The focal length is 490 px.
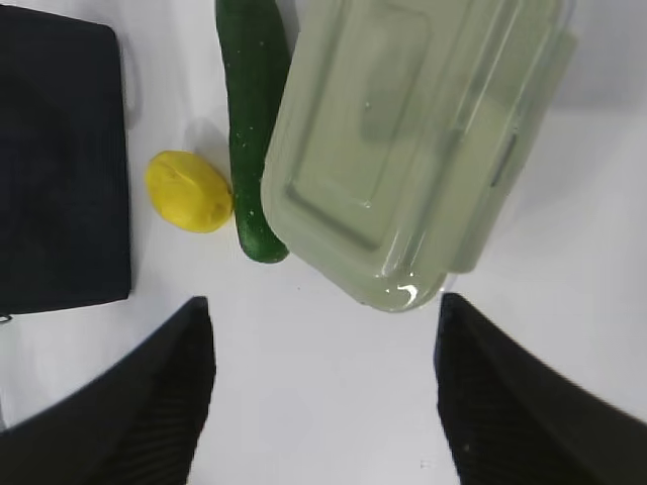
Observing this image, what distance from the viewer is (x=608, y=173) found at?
0.186 meters

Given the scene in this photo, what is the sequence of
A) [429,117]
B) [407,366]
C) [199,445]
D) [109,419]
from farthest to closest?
[199,445] → [407,366] → [429,117] → [109,419]

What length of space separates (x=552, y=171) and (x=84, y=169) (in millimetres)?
357

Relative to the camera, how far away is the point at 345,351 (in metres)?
0.280

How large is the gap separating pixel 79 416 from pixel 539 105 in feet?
0.510

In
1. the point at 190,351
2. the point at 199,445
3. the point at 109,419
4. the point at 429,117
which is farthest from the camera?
the point at 199,445

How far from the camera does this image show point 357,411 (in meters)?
0.276

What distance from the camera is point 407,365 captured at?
0.824 feet

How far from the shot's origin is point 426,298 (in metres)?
0.180

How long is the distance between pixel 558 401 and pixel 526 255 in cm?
14.2

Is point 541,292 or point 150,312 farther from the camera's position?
point 150,312

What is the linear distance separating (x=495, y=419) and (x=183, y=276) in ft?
1.101

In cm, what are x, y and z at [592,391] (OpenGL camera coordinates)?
(10.4, -6.5, -19.5)

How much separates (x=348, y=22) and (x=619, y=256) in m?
0.133

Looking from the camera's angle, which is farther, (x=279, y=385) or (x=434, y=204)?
(x=279, y=385)

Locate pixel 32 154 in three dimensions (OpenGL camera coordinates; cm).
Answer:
(-22.7, 5.4, -38.7)

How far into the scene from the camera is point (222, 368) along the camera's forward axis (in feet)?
1.184

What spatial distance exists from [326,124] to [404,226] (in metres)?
0.055

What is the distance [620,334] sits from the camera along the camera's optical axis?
187 millimetres

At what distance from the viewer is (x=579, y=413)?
0.235 feet

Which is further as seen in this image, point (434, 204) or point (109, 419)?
point (434, 204)

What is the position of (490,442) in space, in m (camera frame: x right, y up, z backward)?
(0.028, -0.037, -0.085)

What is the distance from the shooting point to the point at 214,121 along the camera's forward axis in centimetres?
34.7
